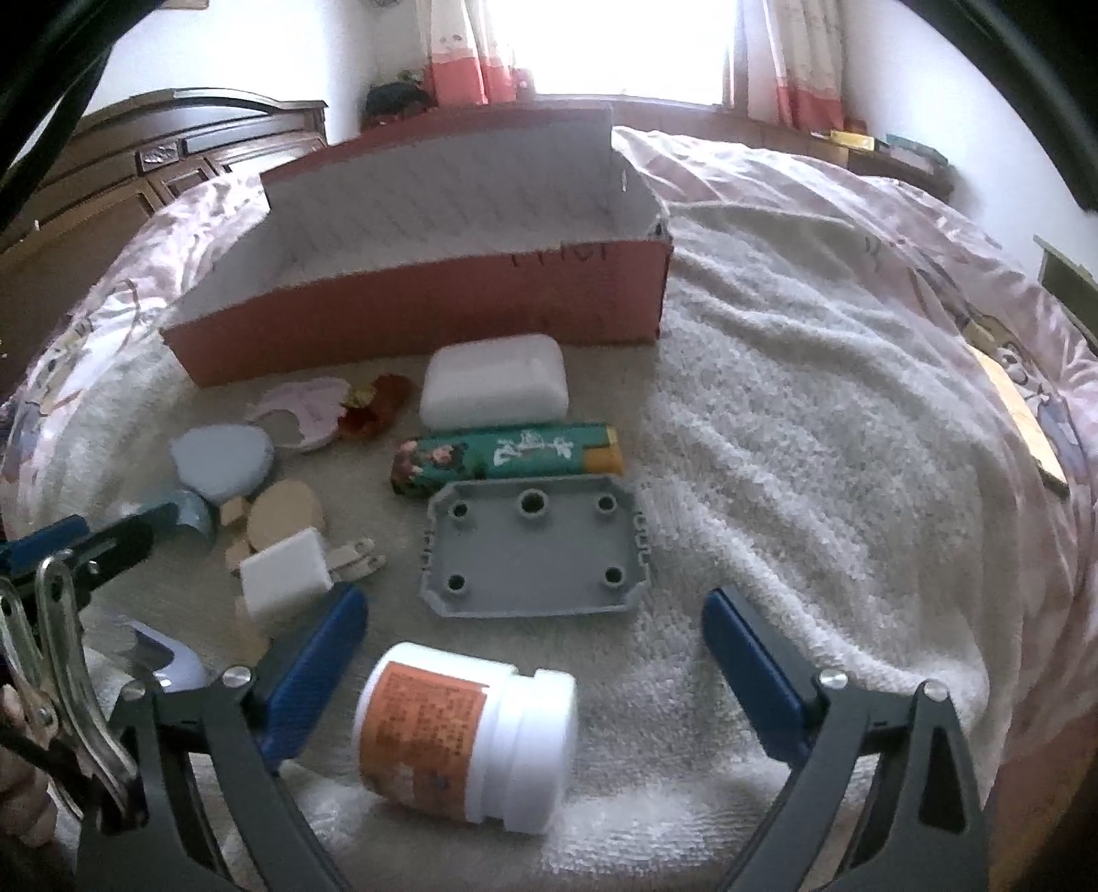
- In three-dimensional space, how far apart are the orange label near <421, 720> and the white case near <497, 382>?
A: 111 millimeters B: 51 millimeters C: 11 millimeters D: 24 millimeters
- A
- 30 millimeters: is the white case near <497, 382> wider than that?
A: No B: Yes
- B
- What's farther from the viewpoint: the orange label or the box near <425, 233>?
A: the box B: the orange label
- A
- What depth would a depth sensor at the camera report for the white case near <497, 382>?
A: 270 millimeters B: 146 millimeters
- B
